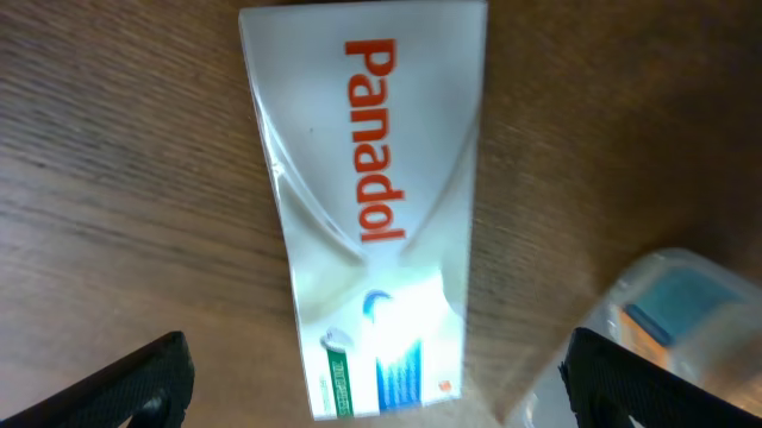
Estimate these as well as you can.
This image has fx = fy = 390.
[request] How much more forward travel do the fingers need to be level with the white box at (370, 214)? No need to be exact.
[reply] 15 mm
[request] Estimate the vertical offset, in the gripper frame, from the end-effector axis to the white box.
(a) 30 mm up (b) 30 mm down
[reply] (a)
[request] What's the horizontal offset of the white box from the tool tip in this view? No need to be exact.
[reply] 2 mm left
